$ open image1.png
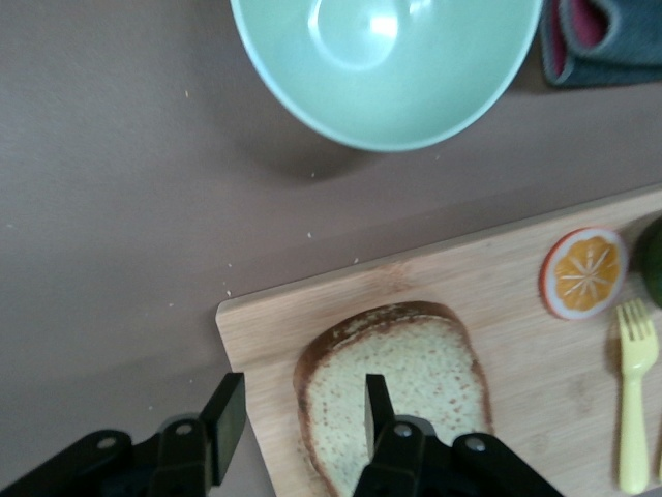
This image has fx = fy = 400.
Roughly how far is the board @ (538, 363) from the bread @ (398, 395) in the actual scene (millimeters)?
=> 100mm
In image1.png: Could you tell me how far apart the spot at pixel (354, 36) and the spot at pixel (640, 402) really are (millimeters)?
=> 302mm
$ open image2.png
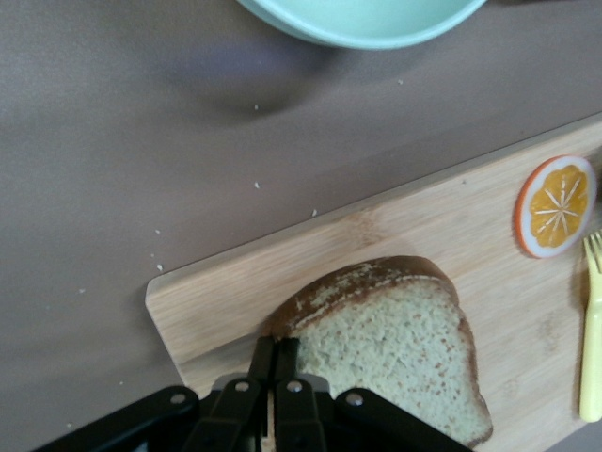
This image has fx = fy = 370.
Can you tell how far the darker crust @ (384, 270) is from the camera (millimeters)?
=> 163mm
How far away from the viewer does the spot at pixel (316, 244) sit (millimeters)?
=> 162mm
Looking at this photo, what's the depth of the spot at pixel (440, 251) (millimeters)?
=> 185mm
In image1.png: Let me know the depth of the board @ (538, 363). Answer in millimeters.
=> 255mm
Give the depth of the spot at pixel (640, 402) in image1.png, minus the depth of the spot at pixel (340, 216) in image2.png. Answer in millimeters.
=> 109mm
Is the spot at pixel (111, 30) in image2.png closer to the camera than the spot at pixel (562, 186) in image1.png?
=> yep
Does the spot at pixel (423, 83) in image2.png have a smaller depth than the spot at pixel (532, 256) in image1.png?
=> yep
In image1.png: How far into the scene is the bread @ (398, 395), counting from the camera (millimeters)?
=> 226mm
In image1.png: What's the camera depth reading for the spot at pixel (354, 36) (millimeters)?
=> 188mm
